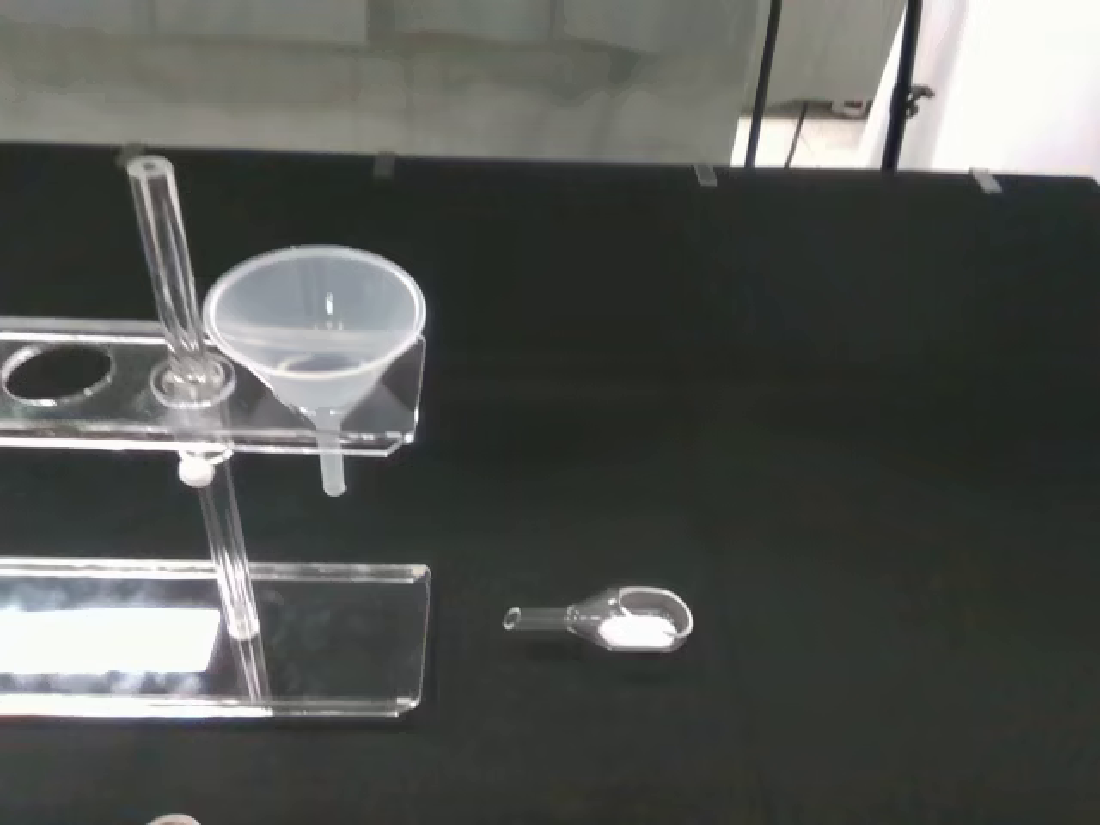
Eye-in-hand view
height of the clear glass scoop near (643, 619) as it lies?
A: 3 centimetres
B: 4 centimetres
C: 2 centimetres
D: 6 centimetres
C
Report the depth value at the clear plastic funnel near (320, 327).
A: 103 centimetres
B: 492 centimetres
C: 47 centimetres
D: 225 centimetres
C
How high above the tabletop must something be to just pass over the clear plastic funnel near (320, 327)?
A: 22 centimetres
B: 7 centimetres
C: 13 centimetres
A
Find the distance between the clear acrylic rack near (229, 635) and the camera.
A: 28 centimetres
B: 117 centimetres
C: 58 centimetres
C
